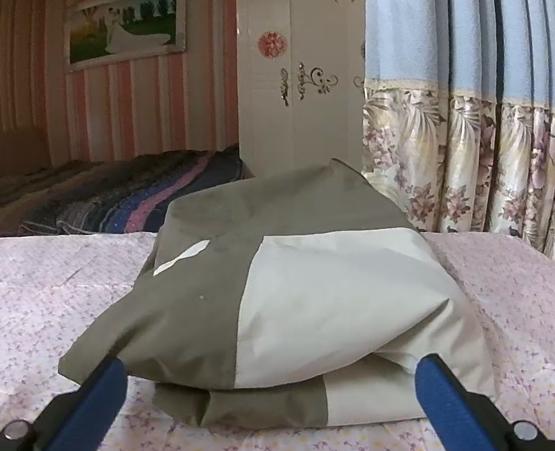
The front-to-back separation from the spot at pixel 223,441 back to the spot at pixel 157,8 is 251.3 centimetres.
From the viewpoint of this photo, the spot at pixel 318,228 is 32.2 centimetres away.
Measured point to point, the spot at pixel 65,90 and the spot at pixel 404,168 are 358.8 centimetres apart.
